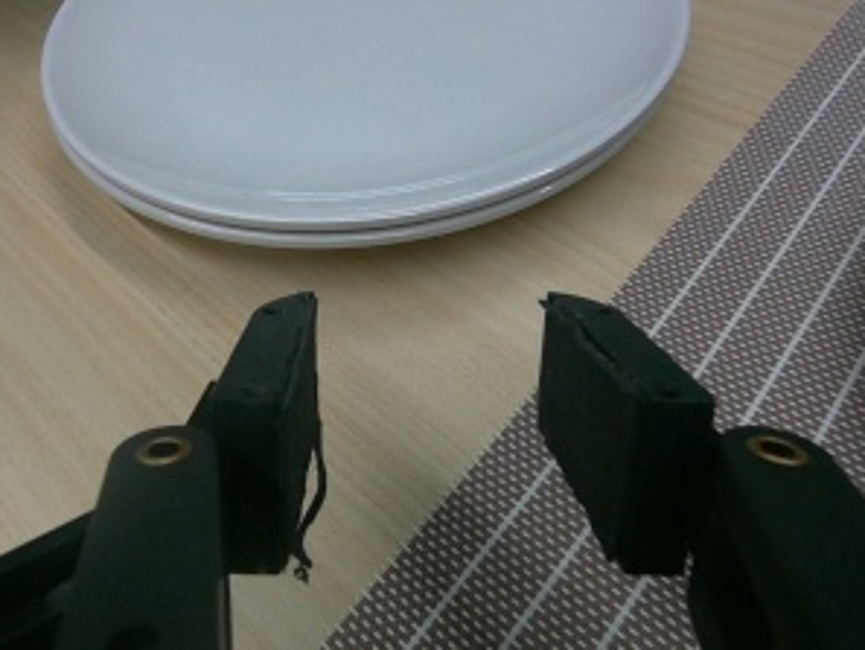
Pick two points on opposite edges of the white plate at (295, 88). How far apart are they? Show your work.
Physical size ~ 17.5 cm
Opposite edges: (45, 90), (659, 90)
Apparent size = 659 - 45 = 614 px
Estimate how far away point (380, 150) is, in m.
0.188
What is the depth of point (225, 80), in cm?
21.5
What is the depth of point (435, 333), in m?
0.155
